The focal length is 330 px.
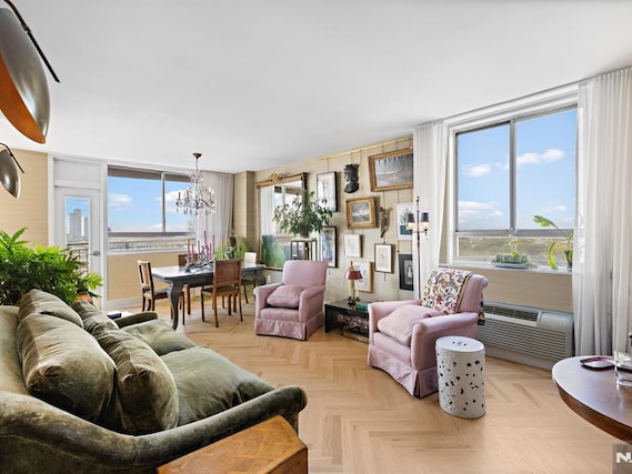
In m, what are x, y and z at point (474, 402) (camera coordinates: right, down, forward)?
(1.09, 1.13, 2.22)

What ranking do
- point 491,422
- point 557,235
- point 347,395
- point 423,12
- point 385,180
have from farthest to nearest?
point 385,180, point 557,235, point 347,395, point 491,422, point 423,12

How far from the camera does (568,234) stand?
3020 millimetres

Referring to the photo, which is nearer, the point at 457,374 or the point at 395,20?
the point at 395,20

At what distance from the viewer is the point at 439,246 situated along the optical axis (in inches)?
145

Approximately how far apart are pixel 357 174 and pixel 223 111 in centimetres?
205

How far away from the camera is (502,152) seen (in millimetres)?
3457

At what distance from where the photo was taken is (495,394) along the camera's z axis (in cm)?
252

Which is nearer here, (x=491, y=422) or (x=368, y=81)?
(x=491, y=422)

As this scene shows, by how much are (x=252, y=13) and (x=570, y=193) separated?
308 centimetres

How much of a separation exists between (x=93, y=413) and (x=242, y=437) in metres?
0.46

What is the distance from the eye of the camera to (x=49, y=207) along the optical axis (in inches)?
193

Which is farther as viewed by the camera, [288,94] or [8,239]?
[288,94]

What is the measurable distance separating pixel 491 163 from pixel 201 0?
3128 mm

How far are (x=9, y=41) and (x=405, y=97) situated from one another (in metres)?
2.81

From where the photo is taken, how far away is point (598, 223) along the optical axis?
2.58 metres

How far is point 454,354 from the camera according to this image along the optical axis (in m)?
2.27

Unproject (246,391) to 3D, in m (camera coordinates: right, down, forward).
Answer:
(-0.33, 0.73, 1.57)

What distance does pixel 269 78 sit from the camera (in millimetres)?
2570

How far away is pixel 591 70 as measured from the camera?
244cm

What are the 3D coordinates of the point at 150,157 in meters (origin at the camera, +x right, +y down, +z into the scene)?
(-2.56, -1.24, 5.23)

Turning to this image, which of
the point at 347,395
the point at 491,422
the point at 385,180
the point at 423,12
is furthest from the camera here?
the point at 385,180

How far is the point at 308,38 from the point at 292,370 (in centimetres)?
266
